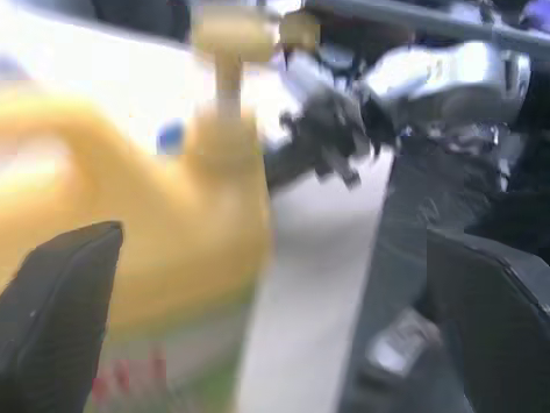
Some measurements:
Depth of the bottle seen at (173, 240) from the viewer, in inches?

The camera is 5.3 in from the bottle seen at (173, 240).

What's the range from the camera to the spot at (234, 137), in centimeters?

The spot at (234, 137) sits about 14.6 cm away.

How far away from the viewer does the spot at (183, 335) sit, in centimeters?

The camera is 15.5 cm from the spot at (183, 335).

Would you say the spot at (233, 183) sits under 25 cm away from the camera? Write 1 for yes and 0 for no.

1

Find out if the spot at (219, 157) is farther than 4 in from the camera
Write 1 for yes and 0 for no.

1

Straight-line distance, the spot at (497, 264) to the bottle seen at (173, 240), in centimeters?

8.9 cm or so.

